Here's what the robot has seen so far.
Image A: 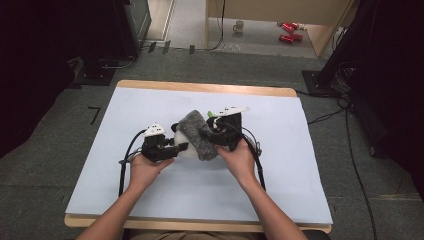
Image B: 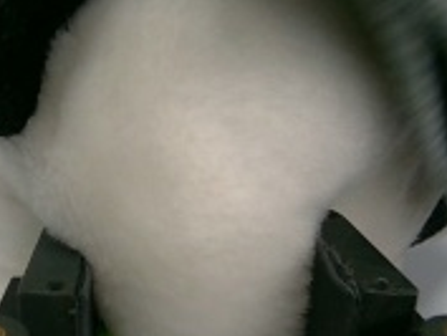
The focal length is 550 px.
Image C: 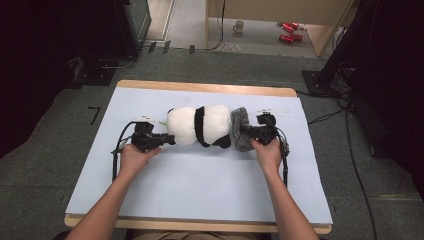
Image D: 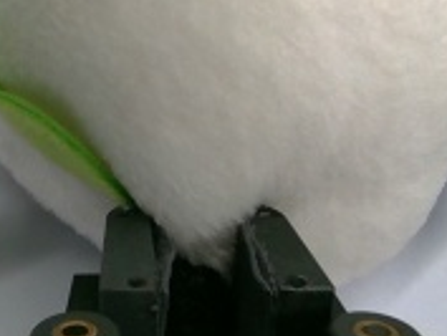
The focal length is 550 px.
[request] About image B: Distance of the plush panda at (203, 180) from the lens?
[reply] about 91mm
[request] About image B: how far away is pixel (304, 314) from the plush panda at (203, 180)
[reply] about 28mm
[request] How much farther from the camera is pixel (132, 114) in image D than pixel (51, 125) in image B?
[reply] 22mm
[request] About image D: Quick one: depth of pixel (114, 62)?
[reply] about 100mm
